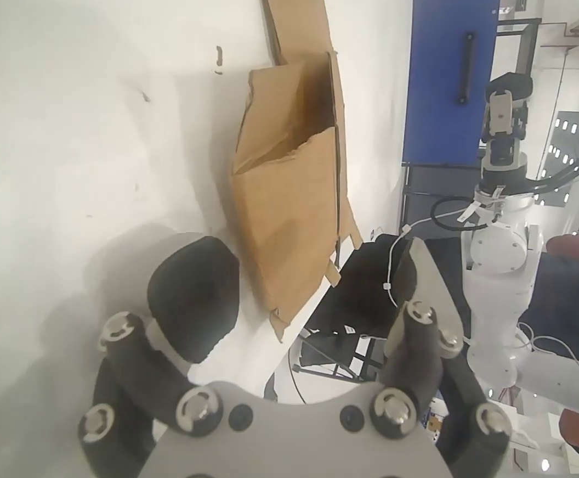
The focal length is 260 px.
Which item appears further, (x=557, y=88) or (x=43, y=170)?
(x=557, y=88)

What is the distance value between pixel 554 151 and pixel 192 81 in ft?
25.45

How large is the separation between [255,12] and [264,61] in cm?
2.2

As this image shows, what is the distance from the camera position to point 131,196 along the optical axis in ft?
0.30

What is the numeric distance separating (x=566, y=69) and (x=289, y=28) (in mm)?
7838

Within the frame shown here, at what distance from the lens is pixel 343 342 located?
157.3cm

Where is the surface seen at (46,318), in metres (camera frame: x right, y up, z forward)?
(-0.072, -0.023, 0.076)

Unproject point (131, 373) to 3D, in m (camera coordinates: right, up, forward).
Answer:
(-0.040, -0.034, 0.067)

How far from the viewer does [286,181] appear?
0.13m

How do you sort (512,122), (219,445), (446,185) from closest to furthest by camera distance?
(219,445)
(512,122)
(446,185)

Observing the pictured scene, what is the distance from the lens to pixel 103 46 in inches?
2.99

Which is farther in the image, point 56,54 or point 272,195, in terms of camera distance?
point 272,195

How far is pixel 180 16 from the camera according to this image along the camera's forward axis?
0.09m

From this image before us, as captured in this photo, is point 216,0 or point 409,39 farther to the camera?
point 409,39

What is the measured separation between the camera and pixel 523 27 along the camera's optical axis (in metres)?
1.28

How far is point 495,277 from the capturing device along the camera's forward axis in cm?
42.7

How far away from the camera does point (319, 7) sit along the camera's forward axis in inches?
6.70

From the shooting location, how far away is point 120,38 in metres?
0.08

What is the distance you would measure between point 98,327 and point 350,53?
27.7 cm

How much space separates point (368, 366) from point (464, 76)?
1665 mm

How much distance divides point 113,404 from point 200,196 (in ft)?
0.26

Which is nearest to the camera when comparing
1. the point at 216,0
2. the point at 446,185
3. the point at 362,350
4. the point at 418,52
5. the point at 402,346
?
the point at 402,346

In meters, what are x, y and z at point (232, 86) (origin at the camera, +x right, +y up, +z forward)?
(-0.027, 0.072, 0.122)
